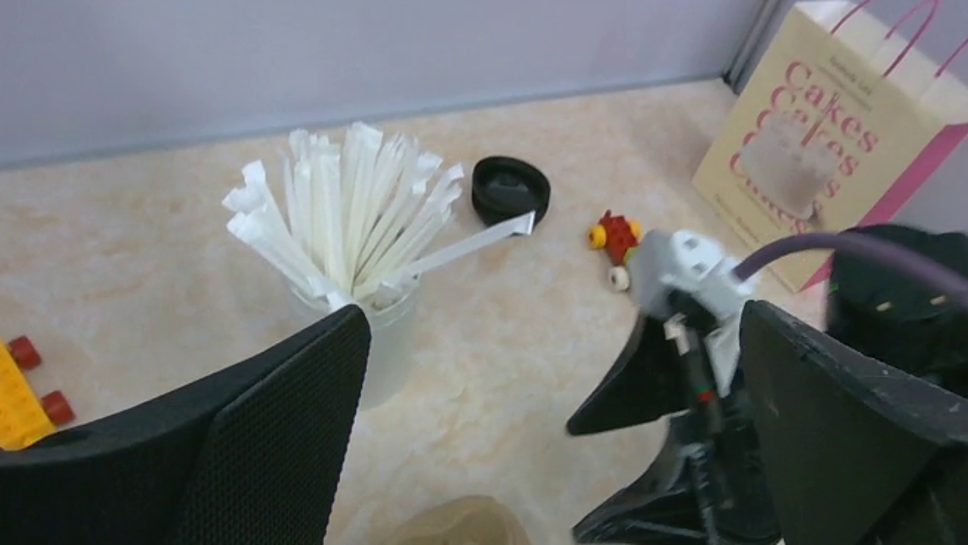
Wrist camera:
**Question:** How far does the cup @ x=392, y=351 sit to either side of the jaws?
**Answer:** 5.2 inches to the left

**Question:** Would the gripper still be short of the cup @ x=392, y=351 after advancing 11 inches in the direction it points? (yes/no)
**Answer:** No

